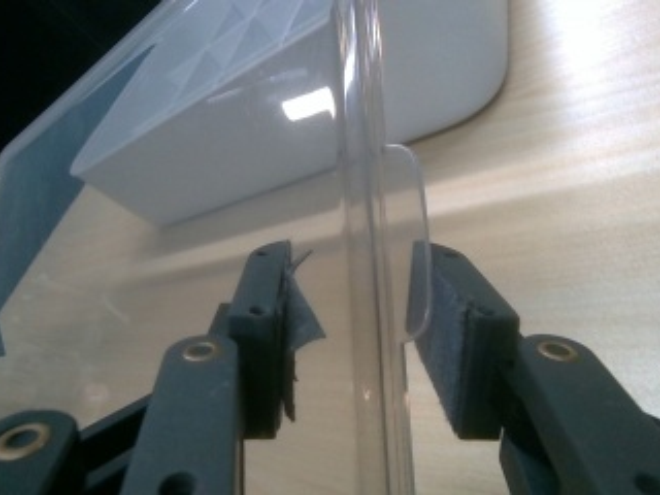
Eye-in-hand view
pixel (x=607, y=390) camera range (meters): 0.062
pixel (x=467, y=71) vs pixel (x=582, y=411) farther: pixel (x=467, y=71)
farther object (pixel (x=535, y=399) | pixel (x=595, y=345)): pixel (x=595, y=345)
Distance (pixel (x=607, y=390), pixel (x=595, y=345)) (meters): 0.091
depth to pixel (x=566, y=180) (meters): 0.179
pixel (x=448, y=283) z distance from camera (meters): 0.082
